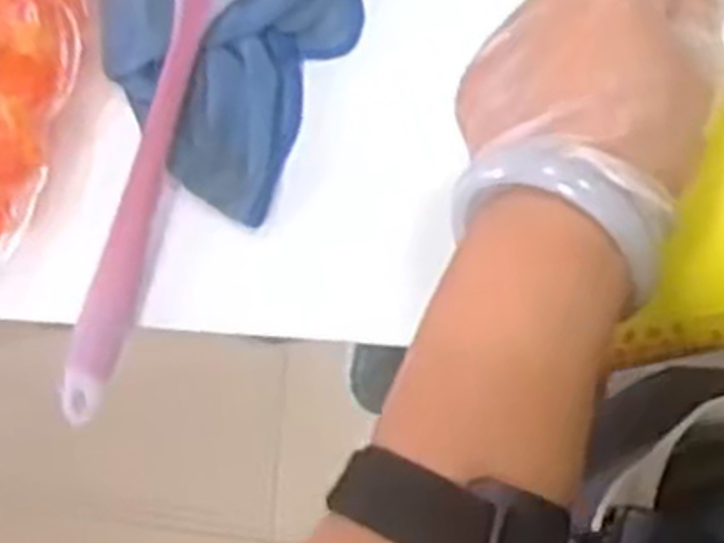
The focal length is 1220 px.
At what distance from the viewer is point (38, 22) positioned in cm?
49.9

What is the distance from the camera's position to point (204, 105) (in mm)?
504

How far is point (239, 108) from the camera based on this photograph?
50.3 cm

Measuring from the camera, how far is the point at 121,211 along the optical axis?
52.2 centimetres

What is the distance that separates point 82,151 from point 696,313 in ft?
0.872

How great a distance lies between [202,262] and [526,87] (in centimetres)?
19.6

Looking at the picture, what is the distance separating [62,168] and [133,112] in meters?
0.037

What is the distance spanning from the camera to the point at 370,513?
13.04 inches

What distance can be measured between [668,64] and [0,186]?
28.6 centimetres

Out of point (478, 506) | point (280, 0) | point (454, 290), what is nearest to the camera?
point (478, 506)

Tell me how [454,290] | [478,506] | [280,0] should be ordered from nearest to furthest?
1. [478,506]
2. [454,290]
3. [280,0]

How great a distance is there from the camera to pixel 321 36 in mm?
500

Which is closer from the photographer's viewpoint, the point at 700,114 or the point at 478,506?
the point at 478,506

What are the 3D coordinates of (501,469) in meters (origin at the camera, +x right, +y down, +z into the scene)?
(0.037, 0.052, 0.321)

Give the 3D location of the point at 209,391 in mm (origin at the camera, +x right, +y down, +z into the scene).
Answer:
(-267, 212, 2217)

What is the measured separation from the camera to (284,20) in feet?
1.629

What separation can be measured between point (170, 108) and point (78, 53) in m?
0.043

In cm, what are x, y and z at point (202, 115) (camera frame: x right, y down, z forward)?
(-6.4, -6.4, 50.5)

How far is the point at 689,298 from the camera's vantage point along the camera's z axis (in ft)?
1.283

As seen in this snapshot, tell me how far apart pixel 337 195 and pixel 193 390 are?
5.648 ft

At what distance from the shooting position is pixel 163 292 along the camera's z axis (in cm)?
52.4

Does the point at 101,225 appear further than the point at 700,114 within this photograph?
Yes

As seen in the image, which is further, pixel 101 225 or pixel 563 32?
pixel 101 225
